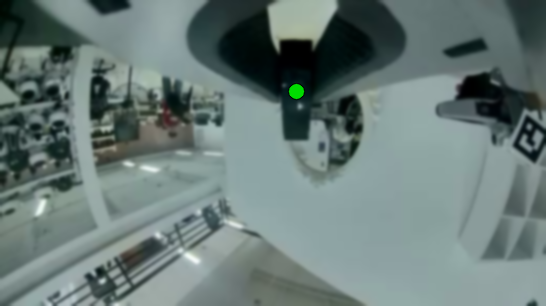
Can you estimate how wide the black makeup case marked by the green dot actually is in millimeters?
roughly 21 mm
